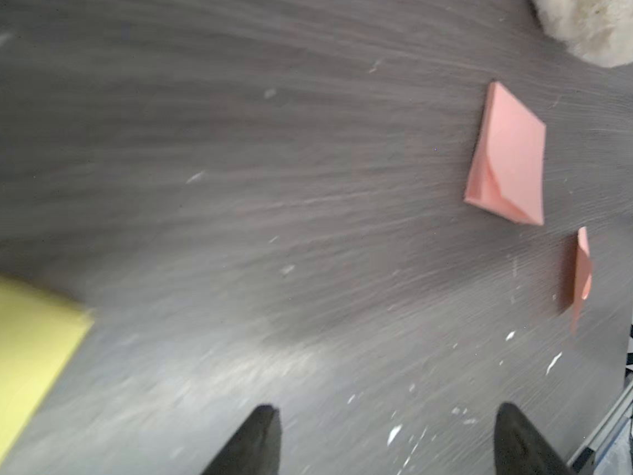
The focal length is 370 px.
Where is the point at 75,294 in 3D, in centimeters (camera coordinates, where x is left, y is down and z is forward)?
(7.2, 1.6, 13.0)

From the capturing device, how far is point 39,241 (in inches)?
4.85

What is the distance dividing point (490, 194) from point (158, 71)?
0.184 m

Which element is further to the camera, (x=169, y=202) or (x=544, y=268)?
(x=544, y=268)

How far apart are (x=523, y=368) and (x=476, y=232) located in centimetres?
15.7

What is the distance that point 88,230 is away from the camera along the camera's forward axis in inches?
5.07

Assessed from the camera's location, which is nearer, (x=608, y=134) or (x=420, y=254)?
(x=420, y=254)

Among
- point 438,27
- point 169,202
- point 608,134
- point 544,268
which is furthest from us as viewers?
point 608,134

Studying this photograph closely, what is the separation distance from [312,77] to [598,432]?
0.600 meters

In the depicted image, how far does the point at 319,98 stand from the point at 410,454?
21.2 cm

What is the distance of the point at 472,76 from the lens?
0.213 m

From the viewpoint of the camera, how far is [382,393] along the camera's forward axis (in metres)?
0.216

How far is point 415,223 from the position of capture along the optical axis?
20.7 centimetres

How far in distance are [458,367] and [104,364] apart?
21.2cm

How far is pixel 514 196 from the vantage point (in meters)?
0.228

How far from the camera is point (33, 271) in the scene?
0.407 ft

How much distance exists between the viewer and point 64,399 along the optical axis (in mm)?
134

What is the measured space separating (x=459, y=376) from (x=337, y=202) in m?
0.166

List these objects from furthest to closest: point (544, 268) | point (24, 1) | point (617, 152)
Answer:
point (617, 152)
point (544, 268)
point (24, 1)

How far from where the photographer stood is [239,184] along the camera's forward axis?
150 millimetres

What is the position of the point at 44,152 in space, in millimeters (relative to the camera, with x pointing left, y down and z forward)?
(75, -23, 120)

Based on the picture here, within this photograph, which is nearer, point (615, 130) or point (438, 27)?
point (438, 27)

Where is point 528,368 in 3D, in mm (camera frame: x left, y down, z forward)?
(-197, 114, 321)
